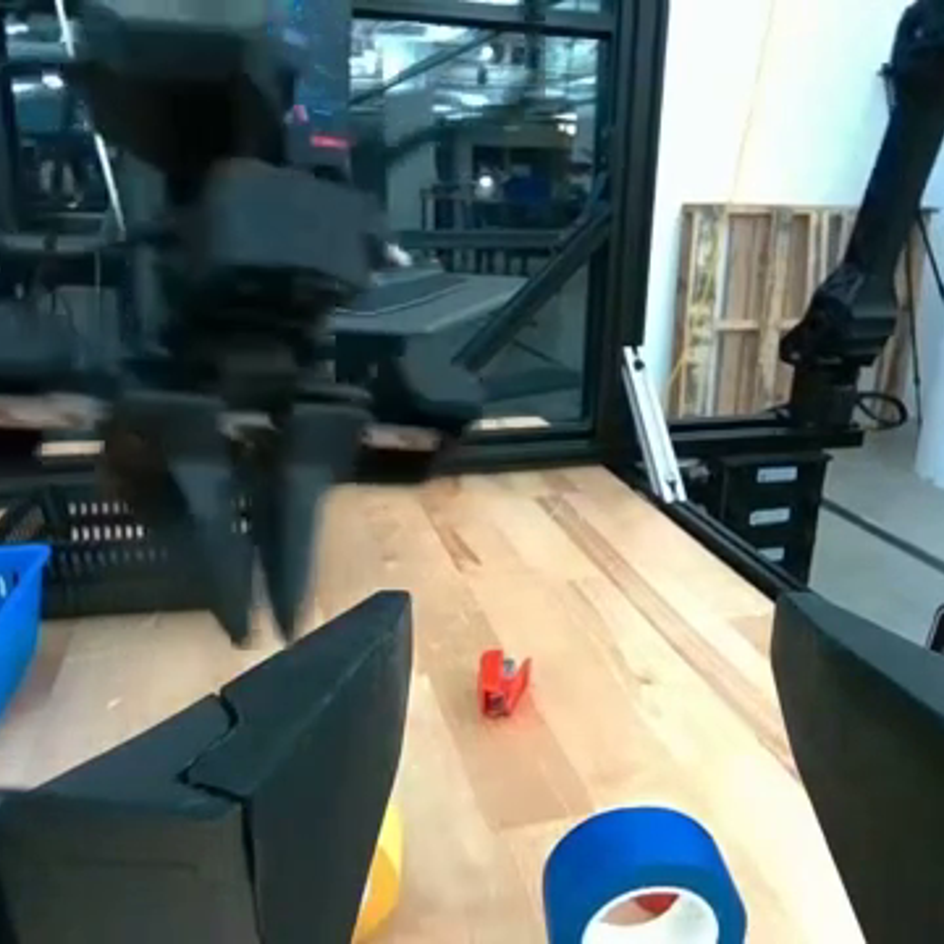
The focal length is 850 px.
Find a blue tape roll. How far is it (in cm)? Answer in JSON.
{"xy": [641, 850], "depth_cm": 26.4}
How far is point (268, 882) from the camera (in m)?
0.06
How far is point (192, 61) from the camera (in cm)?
26.2
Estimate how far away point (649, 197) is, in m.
0.73
